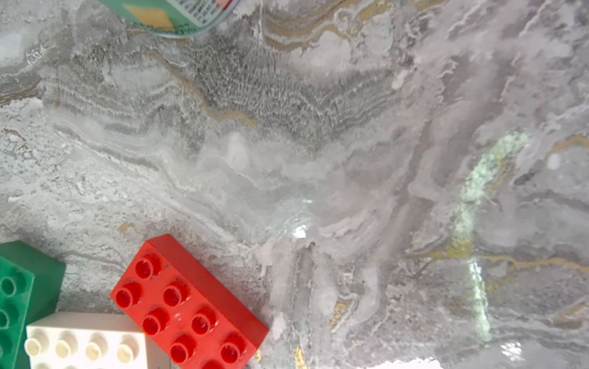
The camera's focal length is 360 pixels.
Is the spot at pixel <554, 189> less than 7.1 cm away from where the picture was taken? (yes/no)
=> no
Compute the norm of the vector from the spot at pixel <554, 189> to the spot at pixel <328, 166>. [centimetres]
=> 8.4 cm
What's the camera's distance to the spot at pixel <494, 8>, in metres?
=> 0.144 m
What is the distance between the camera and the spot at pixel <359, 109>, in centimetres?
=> 15.3 cm
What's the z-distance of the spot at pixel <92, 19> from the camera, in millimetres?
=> 174 mm
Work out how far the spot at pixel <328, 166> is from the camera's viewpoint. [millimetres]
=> 155 mm
